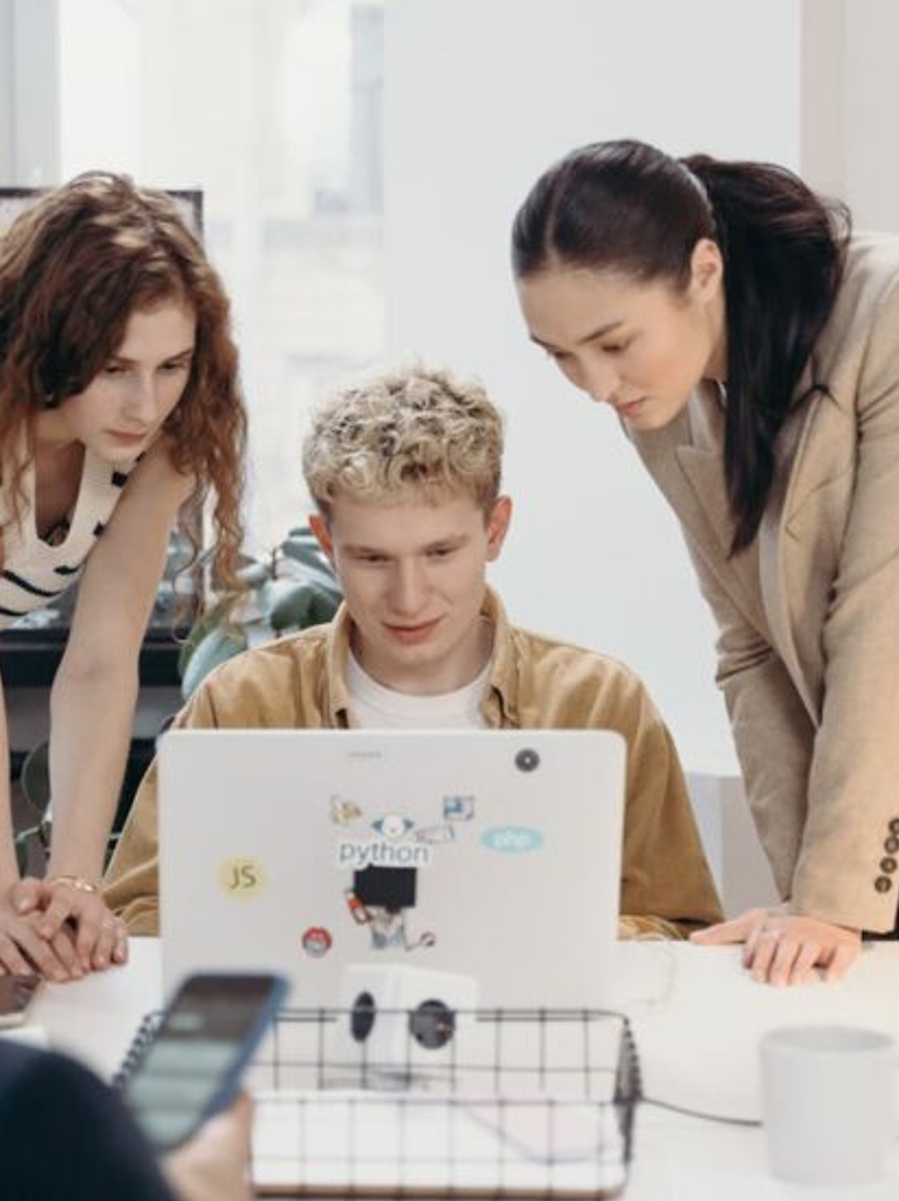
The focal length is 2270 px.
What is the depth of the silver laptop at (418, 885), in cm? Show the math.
Edges: (156, 868), (622, 868)
Actual span across the line of sight ≈ 32.3 cm
Span in the image = 622 − 156 = 466 px
Distance = focal length × actual span / span in the image = 2270 × 32.3 / 466 = 157.3 cm
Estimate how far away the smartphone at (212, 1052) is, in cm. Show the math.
Edges: (280, 976), (153, 1148)
Actual span across the line of sight ≈ 9.1 cm
Span in the image = √((280 − 153)² + (1148 − 976)²) = 214 px
Distance = focal length × actual span / span in the image = 2270 × 9.1 / 214 = 96.5 cm
